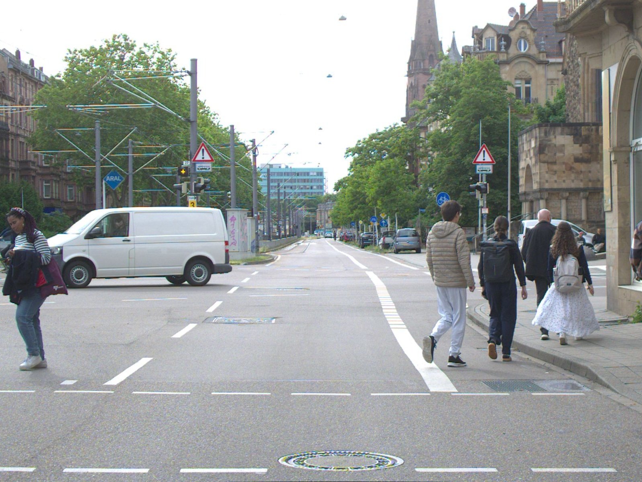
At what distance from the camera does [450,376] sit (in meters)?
14.0

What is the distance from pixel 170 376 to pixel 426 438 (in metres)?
4.66

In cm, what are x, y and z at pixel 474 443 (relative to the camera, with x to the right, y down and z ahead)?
(105, 137, 939)

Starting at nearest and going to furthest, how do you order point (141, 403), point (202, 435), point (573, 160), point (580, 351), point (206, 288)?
point (202, 435) < point (141, 403) < point (580, 351) < point (206, 288) < point (573, 160)

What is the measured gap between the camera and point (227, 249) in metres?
34.2

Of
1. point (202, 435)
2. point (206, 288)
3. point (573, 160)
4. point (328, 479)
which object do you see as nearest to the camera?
point (328, 479)

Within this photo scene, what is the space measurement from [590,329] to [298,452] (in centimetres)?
883

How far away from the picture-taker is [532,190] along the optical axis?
78443 millimetres

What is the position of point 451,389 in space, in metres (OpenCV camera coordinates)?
(1.22, 1.37, 12.86)

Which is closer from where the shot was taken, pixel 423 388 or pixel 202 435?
pixel 202 435

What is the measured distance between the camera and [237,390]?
41.3ft

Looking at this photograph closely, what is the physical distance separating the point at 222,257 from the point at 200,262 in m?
0.77

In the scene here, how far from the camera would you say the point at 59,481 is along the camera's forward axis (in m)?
7.95

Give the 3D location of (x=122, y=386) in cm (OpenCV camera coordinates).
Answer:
(-185, 135, 1283)

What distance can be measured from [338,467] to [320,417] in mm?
2302

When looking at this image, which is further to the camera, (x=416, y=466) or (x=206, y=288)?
(x=206, y=288)

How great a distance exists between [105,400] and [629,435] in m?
4.42

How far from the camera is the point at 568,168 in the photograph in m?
71.8

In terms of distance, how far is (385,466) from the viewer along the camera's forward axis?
848 cm

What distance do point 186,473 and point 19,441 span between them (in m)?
1.78

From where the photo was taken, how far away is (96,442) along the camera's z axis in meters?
9.43

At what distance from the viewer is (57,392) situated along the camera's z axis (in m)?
12.2

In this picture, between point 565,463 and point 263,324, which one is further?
point 263,324
